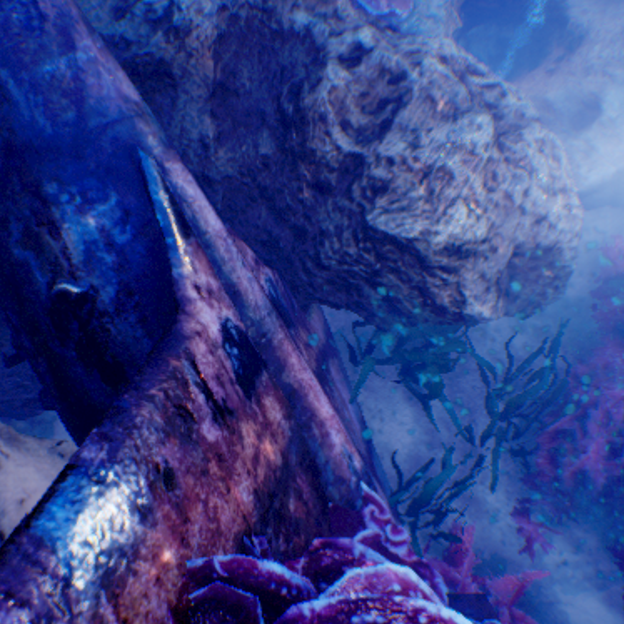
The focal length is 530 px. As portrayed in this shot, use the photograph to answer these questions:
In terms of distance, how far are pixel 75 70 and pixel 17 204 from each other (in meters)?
0.76

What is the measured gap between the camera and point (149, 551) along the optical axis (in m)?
1.67

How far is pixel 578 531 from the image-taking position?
17.2ft

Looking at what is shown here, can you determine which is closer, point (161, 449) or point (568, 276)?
point (161, 449)

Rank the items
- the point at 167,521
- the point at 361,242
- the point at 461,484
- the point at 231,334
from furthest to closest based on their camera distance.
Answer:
the point at 461,484
the point at 361,242
the point at 231,334
the point at 167,521

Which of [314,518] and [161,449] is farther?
[314,518]

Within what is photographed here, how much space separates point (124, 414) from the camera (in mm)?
1892

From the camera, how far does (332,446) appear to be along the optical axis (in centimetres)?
321

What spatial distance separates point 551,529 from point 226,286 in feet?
14.0

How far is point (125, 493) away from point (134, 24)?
3159 mm

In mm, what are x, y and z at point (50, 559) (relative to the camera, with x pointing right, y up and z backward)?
(-724, -687, -1344)

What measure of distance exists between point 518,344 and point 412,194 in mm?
3363

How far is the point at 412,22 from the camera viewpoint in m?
6.05

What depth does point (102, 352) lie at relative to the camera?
284 cm

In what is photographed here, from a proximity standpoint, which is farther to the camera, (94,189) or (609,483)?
(609,483)

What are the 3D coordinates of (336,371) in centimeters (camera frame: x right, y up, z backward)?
(21, -59, -510)

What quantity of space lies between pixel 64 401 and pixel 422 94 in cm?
304

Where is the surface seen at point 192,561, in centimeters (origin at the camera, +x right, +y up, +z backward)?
(-44, -93, -185)

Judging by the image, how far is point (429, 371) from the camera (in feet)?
16.6

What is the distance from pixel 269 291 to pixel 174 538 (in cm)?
209

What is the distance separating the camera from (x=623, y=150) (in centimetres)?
659

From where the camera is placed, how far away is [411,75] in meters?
3.78

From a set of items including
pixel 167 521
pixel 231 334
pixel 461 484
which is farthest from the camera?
pixel 461 484
